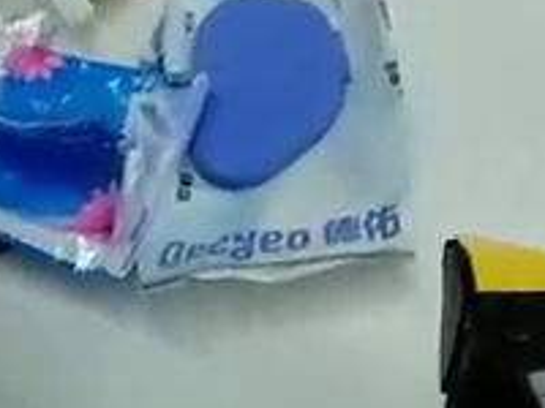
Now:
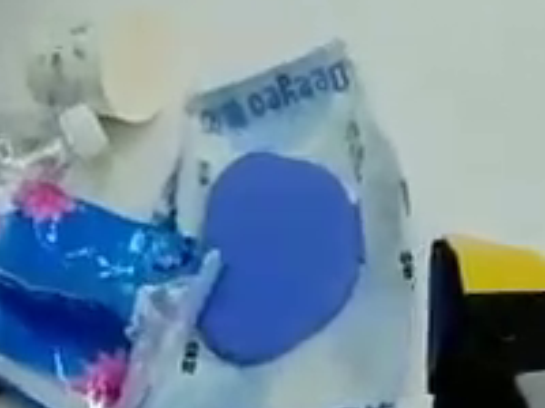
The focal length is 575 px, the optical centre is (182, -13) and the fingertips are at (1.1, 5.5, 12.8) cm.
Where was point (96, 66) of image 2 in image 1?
out of view
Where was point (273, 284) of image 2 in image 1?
[263, 106]
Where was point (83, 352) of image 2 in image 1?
[77, 191]
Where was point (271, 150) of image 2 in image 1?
out of view
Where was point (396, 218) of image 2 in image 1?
[377, 32]
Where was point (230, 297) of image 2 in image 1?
[219, 125]
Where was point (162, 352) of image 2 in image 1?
[157, 172]
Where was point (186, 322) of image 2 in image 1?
[178, 146]
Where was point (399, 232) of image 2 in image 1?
[381, 44]
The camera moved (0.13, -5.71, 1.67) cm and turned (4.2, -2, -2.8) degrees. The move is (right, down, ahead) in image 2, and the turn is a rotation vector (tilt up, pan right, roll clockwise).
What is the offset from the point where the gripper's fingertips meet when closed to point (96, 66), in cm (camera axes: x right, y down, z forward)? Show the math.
In image 1: out of view, so can't triangulate
Depth by eye: about 33.0 cm
Right of the camera = (x - centre x) * depth / focal length = (96 - 182) * 33.0 / 575 = -4.9 cm
Down from the camera = (y - centre y) * depth / focal length = (66 - (-13)) * 33.0 / 575 = 4.5 cm
From the fingertips = (right, down, depth) - fingertips = (-4.9, 4.5, 33.0) - (1.1, 5.5, 12.8) = (-6.0, -1.0, 20.2) cm
Is that point where the fingertips would close? no
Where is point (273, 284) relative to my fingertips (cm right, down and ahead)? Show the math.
In image 1: (263, 106)
Lens distortion: too large to triangulate
Depth by eye: about 22.3 cm
Right of the camera: about 4.0 cm
Down from the camera: about 12.9 cm
From the fingertips = (right, down, depth) - fingertips = (4.0, 12.9, 22.3) - (1.1, 5.5, 12.8) = (2.9, 7.4, 9.5) cm
Is that point where the fingertips would close? no
